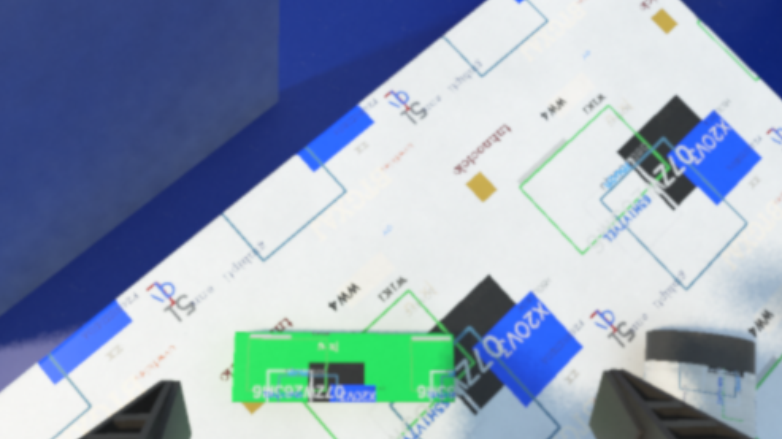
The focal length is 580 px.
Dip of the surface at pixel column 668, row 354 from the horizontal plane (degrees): 69
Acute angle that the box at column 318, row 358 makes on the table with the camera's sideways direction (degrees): 1
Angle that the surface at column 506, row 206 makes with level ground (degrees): 0
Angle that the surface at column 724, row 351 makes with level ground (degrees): 11
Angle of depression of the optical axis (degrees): 73
